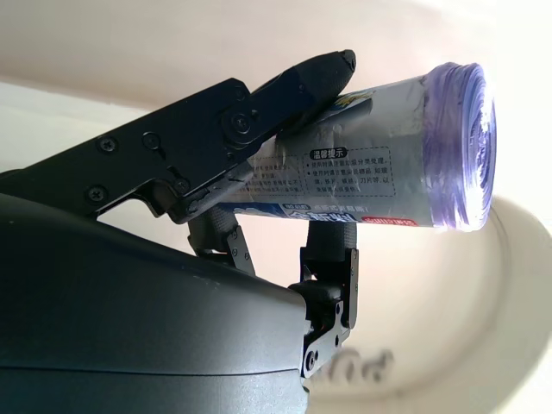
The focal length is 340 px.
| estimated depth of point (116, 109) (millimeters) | 639 |
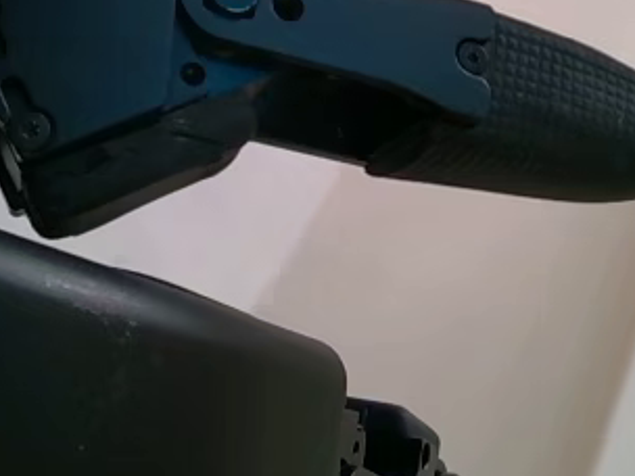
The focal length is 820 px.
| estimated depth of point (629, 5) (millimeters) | 978 |
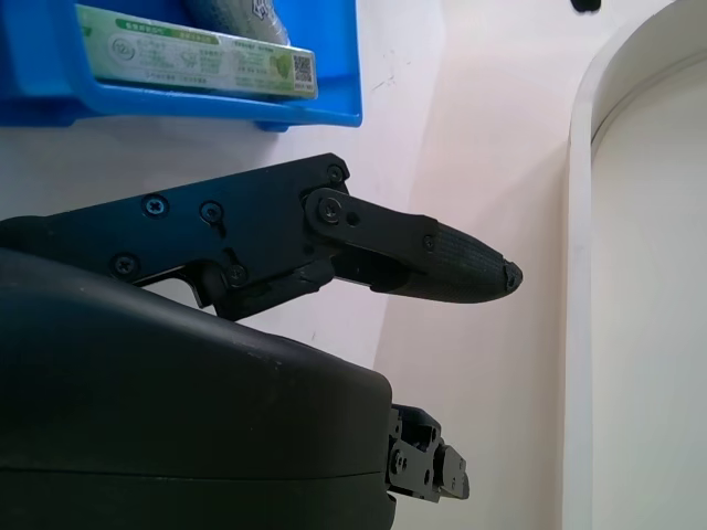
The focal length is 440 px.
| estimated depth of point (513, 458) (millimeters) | 770 |
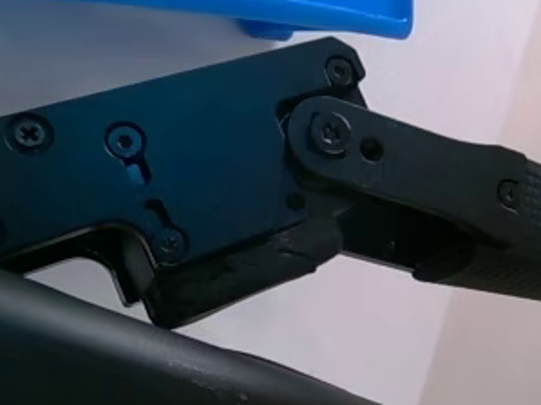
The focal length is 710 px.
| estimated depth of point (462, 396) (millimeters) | 868 |
